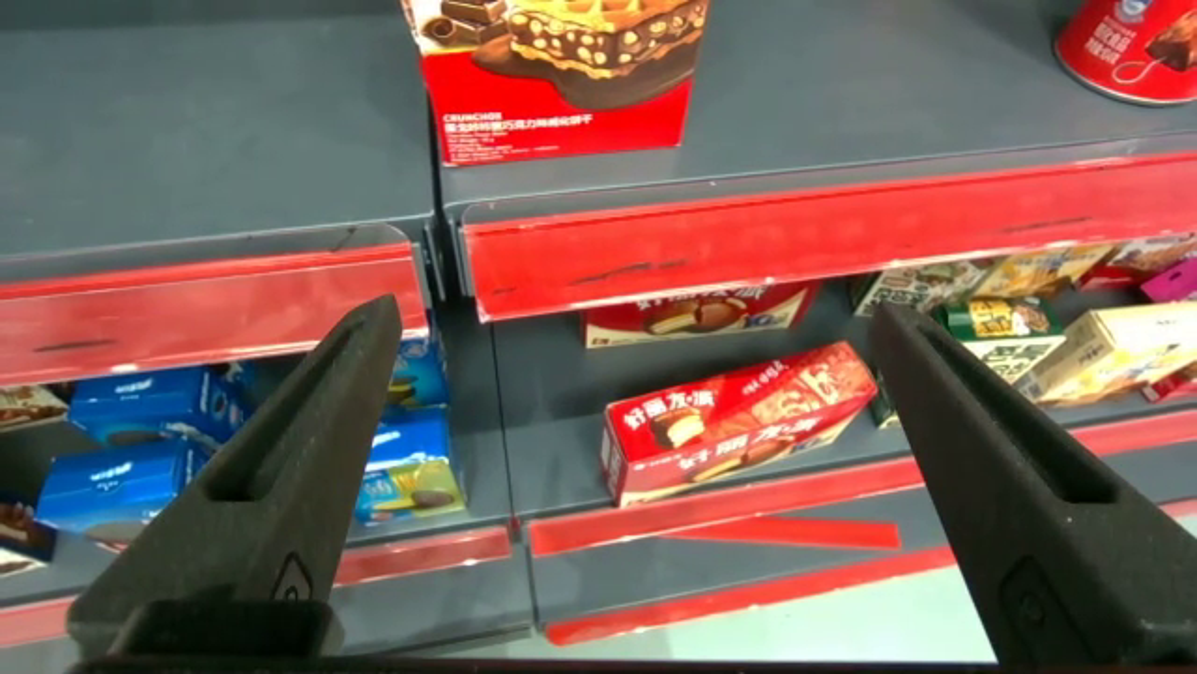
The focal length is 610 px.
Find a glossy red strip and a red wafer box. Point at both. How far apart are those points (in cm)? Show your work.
Glossy red strip: pixel (558, 263), depth ≈ 22.5 cm
Red wafer box: pixel (713, 427), depth ≈ 47.8 cm
Offset across the image ≈ 14.6 cm
Depth offset = 47.8 - 22.5 = 25.3 cm
Total distance = √(offset across the image² + depth offset²) = √(14.6² + 25.3²) = 29.2 cm
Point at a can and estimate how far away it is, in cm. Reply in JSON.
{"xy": [1128, 38], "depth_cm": 24.3}
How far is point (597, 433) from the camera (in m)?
0.576
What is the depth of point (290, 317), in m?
0.219
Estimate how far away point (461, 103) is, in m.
0.205
